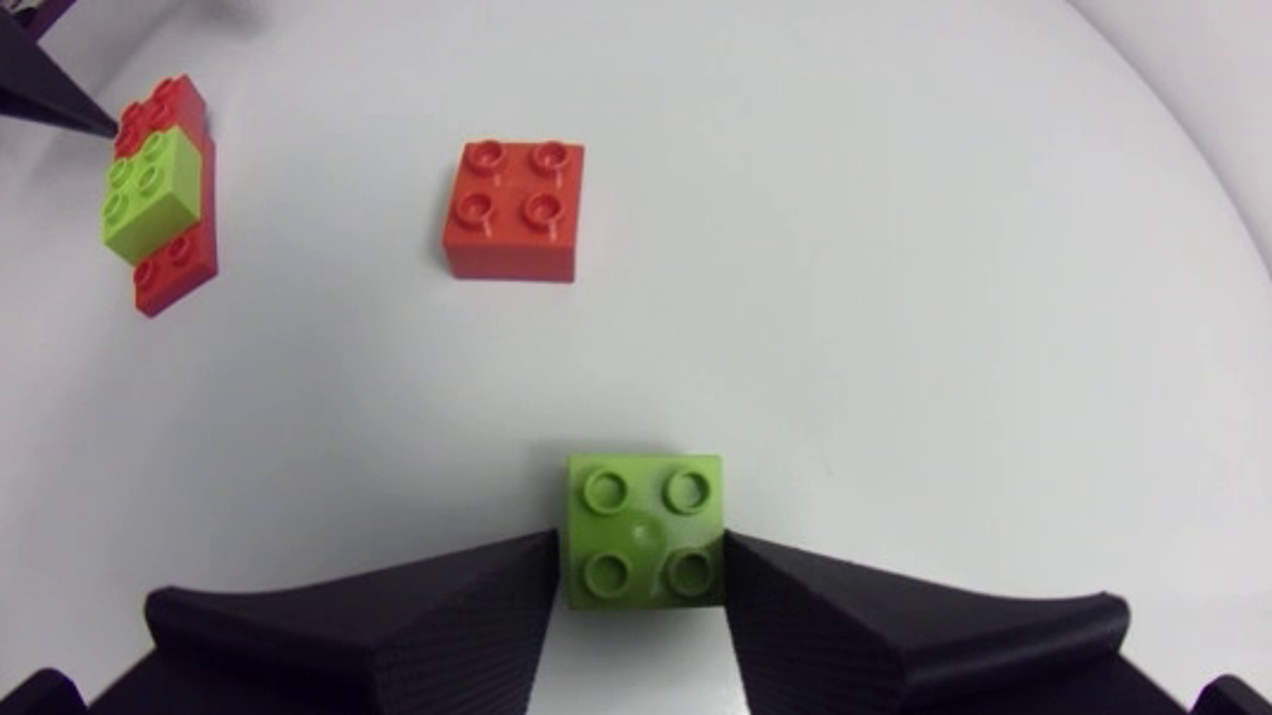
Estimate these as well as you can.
Question: Give a pixel on a single red brick, and its distance along the optical axis in centimetres.
Answer: (515, 203), 11.8 cm

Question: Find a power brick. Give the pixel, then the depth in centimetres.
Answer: I don't see the power brick anywhere in the frame.

Question: Ignore everything else; how wide is the green brick located at (646, 530)?
Answer: 3.0 cm

